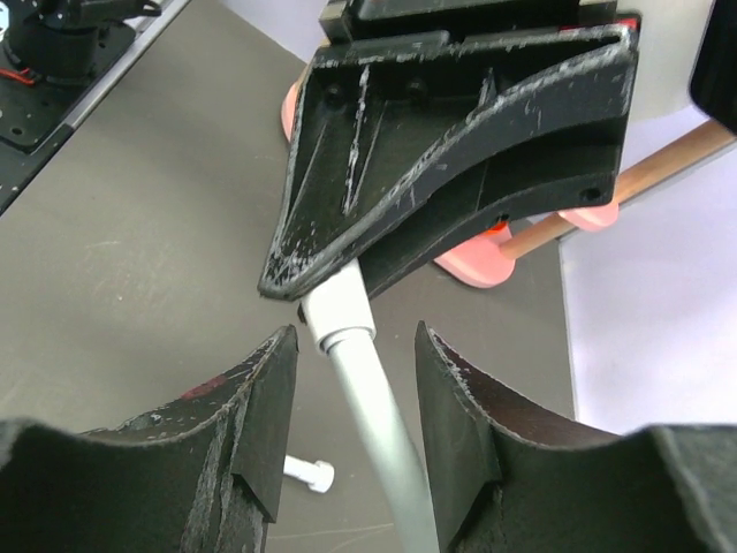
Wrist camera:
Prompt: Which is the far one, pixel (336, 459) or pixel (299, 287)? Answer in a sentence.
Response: Of pixel (336, 459) and pixel (299, 287), the one sitting further away is pixel (336, 459).

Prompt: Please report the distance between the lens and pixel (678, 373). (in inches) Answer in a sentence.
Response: The estimated depth of pixel (678, 373) from the camera is 23.6 inches.

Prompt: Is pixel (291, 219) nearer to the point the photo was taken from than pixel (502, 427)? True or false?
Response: False.

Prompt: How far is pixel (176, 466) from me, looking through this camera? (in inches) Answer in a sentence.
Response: The camera's distance to pixel (176, 466) comes out to 2.5 inches.

